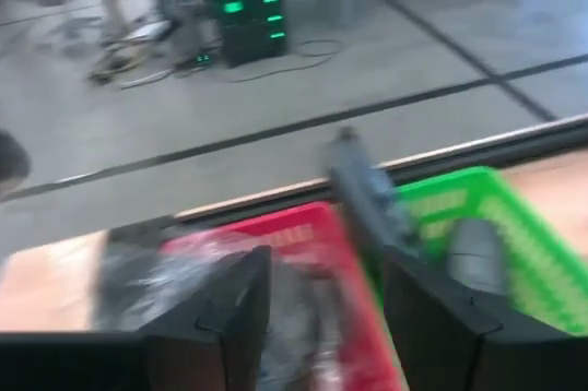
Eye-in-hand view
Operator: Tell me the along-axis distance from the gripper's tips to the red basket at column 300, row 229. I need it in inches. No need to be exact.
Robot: 5
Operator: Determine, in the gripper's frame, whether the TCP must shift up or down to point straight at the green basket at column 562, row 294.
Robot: down
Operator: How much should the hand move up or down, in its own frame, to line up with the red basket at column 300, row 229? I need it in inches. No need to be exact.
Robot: down by 2
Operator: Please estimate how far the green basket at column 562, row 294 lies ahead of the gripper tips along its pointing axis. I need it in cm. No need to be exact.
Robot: 6
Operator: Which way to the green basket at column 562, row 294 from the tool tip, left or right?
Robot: right
